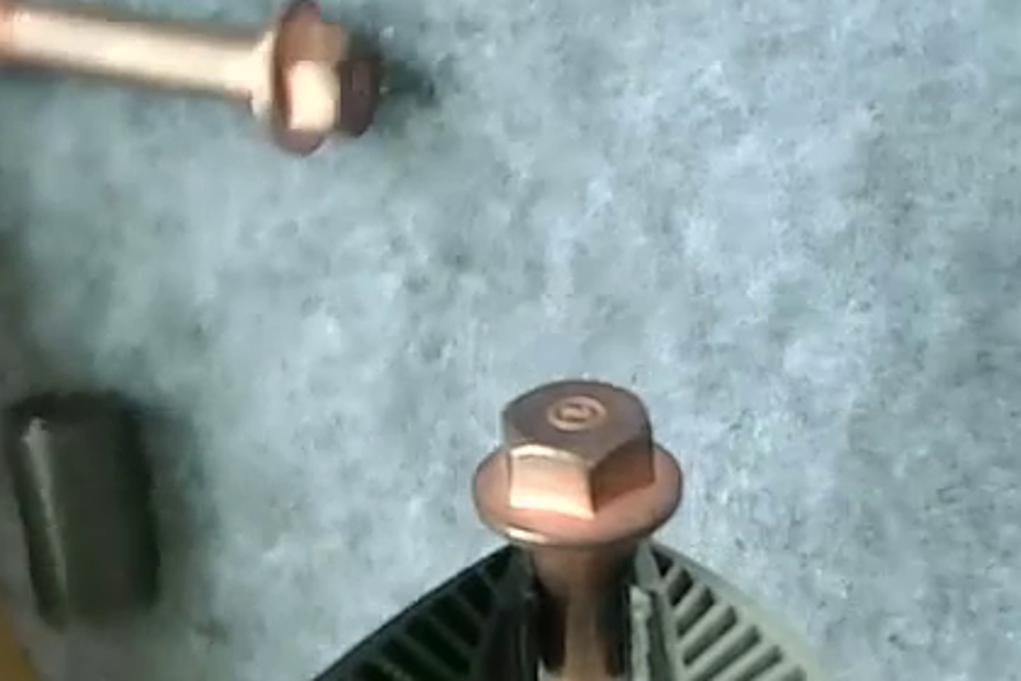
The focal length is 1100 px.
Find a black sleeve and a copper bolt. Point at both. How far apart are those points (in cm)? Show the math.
Black sleeve: at (86, 502), depth ~ 16.3 cm
Copper bolt: at (577, 470), depth ~ 10.4 cm
Gap in the image plane ~ 7.5 cm
Depth gap = 16.3 - 10.4 = 5.9 cm
Straight-line distance = sqrt(gap in the image plane**2 + depth gap**2) = sqrt(7.5**2 + 5.9**2) = 9.5 cm
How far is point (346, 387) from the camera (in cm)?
16.6
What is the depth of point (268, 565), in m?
0.18
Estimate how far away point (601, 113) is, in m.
0.15
